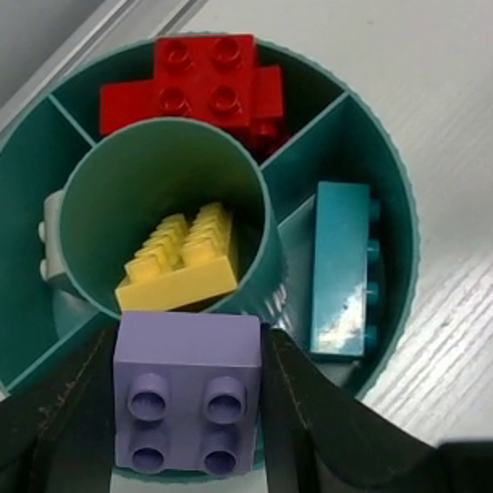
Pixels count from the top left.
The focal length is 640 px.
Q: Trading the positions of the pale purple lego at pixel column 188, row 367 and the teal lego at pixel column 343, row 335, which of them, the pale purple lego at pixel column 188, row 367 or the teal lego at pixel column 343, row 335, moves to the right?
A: The pale purple lego.
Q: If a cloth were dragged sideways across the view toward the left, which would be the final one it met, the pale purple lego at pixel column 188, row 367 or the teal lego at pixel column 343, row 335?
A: The pale purple lego.
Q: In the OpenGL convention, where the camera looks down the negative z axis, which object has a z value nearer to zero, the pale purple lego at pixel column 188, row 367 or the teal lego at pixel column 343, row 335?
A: The pale purple lego.
